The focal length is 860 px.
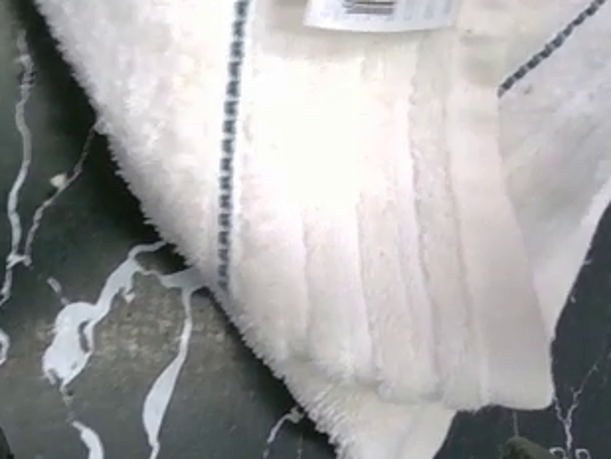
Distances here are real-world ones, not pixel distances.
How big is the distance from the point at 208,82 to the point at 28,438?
0.095m

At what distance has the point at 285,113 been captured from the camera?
0.583 ft

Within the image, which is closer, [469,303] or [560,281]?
[469,303]

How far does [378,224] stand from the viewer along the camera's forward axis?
0.626ft

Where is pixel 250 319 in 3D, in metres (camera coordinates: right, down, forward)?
(-0.012, 0.020, 0.185)

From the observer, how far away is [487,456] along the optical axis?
276 mm

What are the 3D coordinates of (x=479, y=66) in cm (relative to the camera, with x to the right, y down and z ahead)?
(3.9, -3.6, 20.3)

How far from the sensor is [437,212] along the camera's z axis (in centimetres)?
19.6

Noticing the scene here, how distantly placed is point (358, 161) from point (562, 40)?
0.061m

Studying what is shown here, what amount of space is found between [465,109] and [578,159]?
0.146 ft

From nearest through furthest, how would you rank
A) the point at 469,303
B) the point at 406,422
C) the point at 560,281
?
the point at 469,303, the point at 406,422, the point at 560,281

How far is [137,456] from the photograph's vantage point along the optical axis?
0.212 m

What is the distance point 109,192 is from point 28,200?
1.9 centimetres

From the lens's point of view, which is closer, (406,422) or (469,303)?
(469,303)

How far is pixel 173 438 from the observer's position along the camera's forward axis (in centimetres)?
21.6

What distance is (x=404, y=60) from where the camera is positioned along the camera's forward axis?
193mm

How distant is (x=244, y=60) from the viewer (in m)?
0.170

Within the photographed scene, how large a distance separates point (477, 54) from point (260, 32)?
57 mm

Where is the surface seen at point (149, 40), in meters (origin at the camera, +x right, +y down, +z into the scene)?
(-0.029, -0.035, 0.163)

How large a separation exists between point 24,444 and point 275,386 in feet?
0.223

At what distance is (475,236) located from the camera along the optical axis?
0.197 meters

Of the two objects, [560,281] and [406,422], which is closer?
[406,422]

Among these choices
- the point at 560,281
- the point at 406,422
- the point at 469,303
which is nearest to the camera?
the point at 469,303
